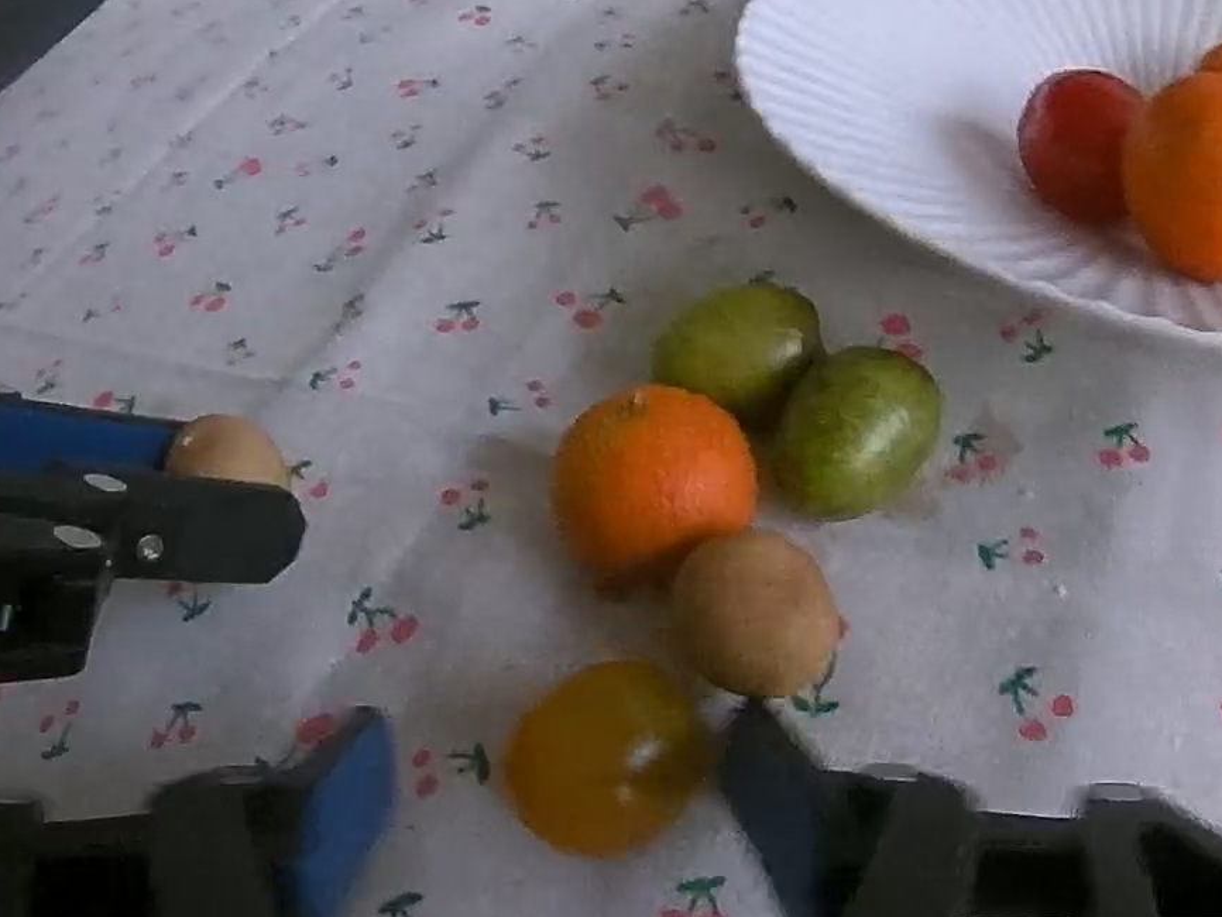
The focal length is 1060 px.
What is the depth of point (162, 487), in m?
0.161
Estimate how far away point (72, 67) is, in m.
0.454
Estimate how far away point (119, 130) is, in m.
0.385
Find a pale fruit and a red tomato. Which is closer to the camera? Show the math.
Pale fruit: at (758, 622), depth ≈ 15.7 cm
Red tomato: at (1080, 113), depth ≈ 20.4 cm
Compare the depths: 15.7 < 20.4
Answer: pale fruit
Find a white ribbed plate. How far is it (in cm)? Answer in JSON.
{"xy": [892, 50], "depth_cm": 25.1}
